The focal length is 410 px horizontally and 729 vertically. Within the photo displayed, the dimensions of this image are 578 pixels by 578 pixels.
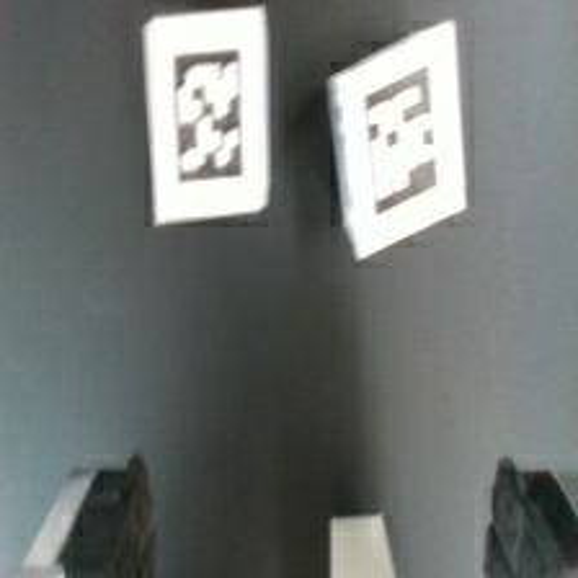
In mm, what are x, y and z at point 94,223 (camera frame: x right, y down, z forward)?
(-73, -13, 149)

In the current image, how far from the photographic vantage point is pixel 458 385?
0.164 m

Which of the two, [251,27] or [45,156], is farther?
[45,156]

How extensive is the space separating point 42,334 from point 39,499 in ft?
0.131

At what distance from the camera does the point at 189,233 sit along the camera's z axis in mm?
151

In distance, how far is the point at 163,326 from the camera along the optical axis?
156 mm

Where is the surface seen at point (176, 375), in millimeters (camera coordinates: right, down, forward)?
(-45, 20, 159)

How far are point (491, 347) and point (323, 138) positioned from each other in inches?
3.21

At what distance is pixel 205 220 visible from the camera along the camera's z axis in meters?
0.151

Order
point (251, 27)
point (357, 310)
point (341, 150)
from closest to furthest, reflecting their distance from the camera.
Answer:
point (251, 27) < point (341, 150) < point (357, 310)

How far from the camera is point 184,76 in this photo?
0.115 metres

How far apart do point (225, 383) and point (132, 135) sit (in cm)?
6.2

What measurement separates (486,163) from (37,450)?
0.601 ft

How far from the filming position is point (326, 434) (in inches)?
6.49

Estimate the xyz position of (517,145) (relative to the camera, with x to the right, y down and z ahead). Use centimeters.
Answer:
(8.3, -2.9, 15.1)

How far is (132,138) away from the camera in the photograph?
5.73 inches

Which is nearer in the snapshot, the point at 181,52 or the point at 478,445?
the point at 181,52

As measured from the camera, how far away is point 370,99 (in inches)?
4.62

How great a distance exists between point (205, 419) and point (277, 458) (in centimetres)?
3.0

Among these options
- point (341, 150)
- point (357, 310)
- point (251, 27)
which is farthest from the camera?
point (357, 310)

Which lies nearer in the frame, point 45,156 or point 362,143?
point 362,143

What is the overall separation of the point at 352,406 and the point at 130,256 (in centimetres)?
9.1

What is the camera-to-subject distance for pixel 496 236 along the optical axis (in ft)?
0.510
